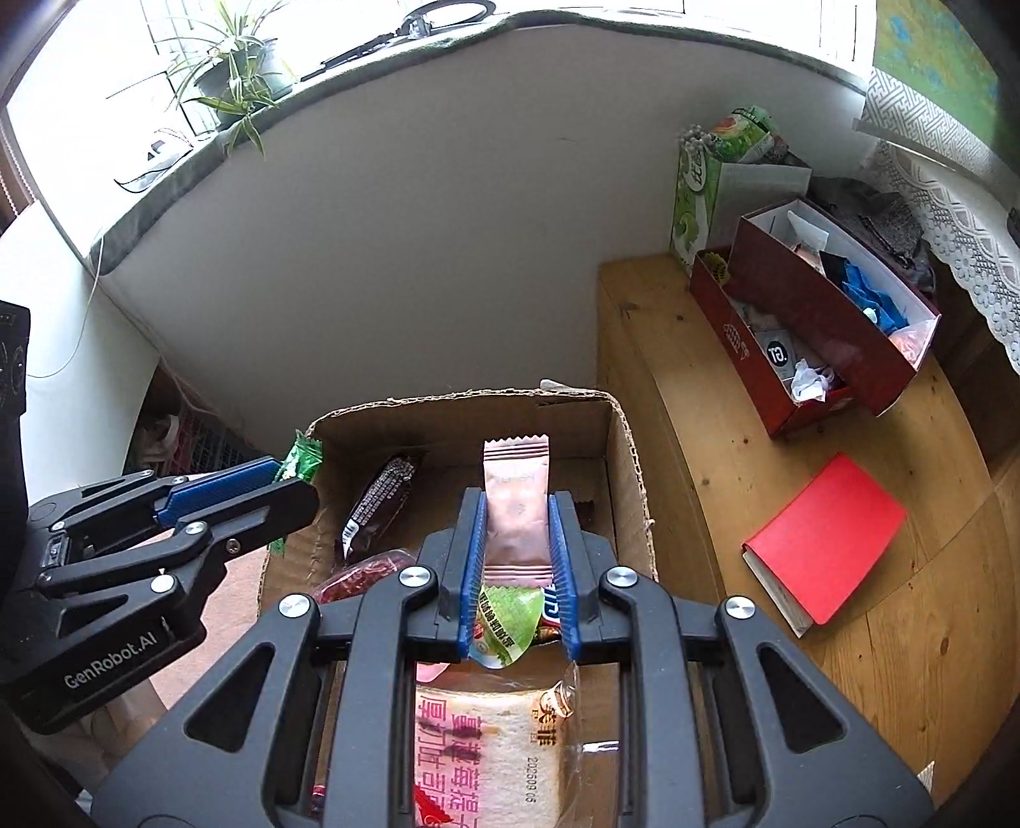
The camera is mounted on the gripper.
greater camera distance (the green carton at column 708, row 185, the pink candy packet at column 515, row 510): green carton
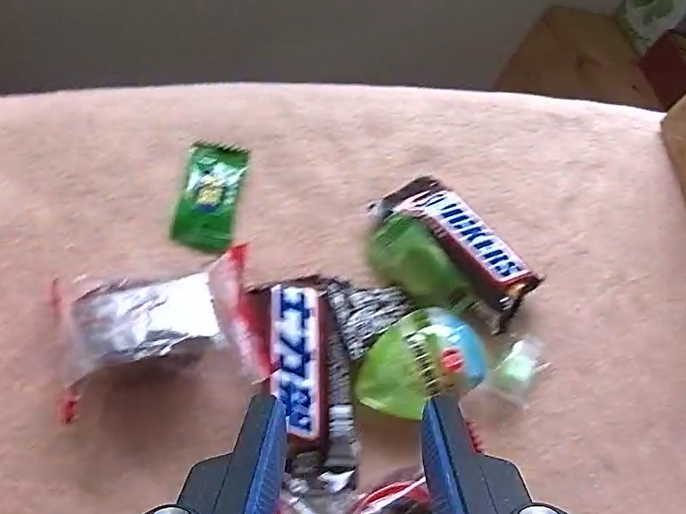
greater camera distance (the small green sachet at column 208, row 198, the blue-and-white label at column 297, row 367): small green sachet
